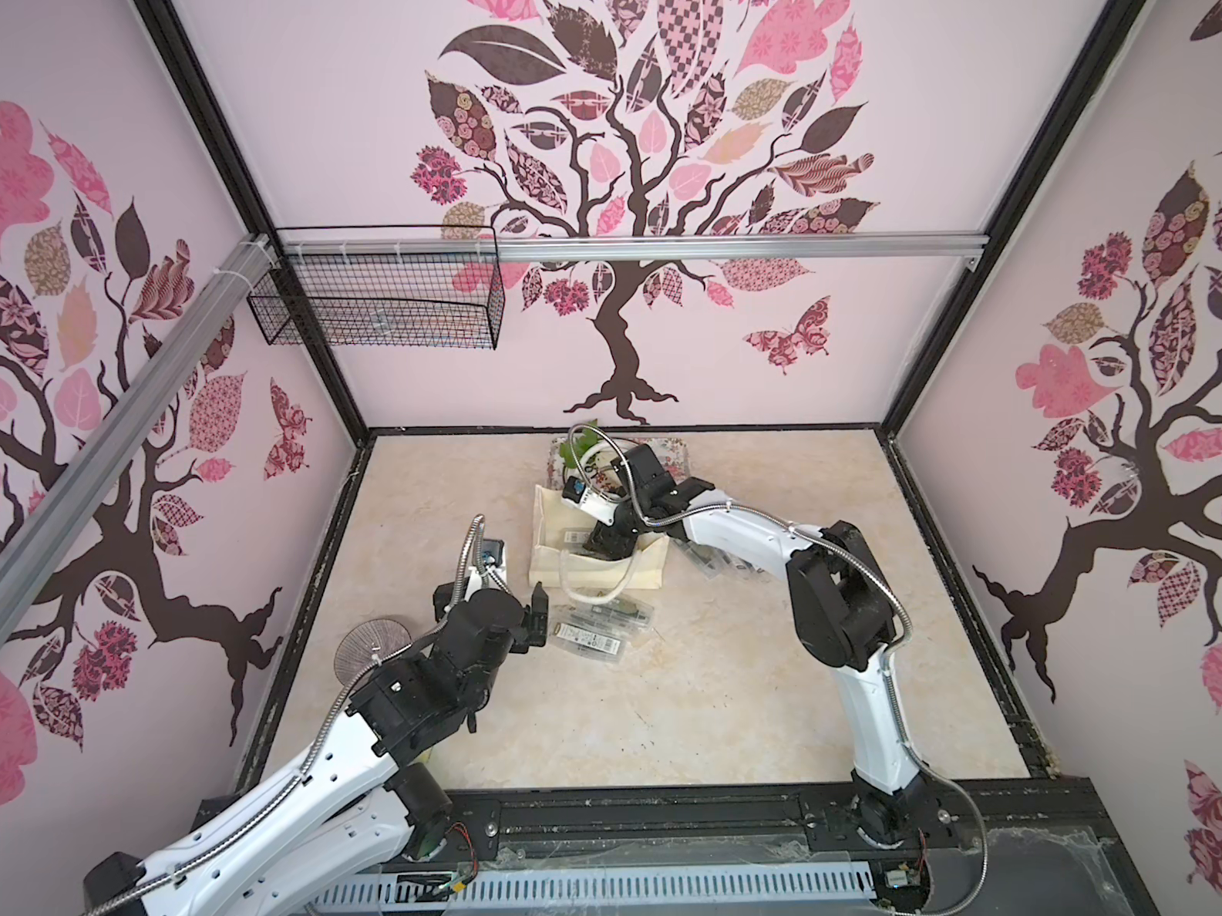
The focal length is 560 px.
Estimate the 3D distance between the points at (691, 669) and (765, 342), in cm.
65.8
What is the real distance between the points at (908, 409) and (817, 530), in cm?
77.6
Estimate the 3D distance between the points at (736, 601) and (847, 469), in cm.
41.5
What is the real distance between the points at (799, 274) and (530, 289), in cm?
49.1
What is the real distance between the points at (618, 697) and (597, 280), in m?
0.719
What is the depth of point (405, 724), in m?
0.496
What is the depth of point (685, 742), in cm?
82.7
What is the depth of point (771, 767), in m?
0.807
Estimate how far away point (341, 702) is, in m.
0.502
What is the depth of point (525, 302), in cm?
105.0
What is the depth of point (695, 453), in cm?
121.0
